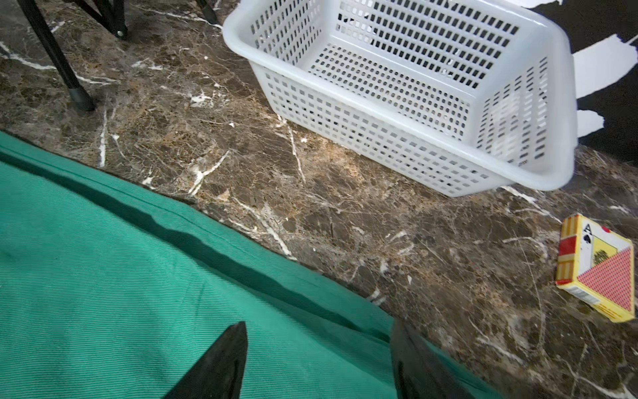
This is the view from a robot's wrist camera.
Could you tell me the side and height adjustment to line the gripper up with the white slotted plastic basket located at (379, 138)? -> right 6.6 cm; up 3.9 cm
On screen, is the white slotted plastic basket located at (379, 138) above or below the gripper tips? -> above
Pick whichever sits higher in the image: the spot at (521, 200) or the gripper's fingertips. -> the spot at (521, 200)
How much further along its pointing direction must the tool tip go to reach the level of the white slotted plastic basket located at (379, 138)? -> around 18.2 cm
